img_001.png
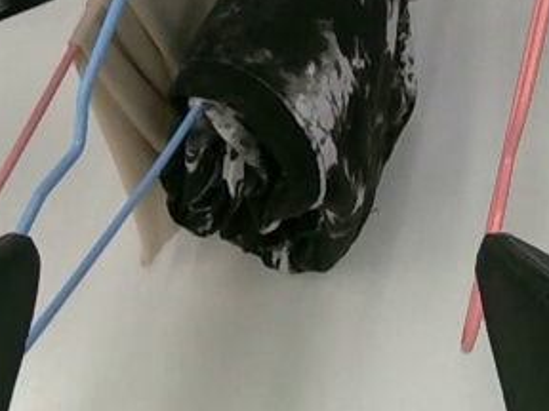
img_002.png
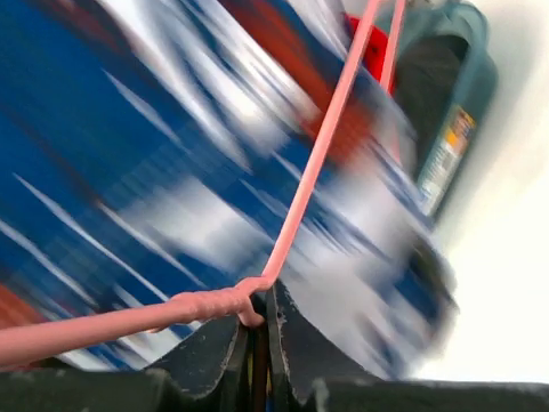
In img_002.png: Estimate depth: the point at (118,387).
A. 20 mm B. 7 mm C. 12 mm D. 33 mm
D
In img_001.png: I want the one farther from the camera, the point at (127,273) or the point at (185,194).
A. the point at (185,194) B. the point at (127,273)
B
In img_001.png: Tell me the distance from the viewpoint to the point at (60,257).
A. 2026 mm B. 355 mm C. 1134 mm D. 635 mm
D
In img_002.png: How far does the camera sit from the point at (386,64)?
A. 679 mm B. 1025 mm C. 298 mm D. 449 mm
D
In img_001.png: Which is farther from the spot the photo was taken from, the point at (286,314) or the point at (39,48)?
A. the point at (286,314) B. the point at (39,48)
B
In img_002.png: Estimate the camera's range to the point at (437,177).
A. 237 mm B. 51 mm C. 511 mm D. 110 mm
C
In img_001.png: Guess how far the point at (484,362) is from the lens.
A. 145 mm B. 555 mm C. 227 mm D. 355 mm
B
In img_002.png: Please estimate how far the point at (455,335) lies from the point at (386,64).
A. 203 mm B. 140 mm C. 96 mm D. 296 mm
D
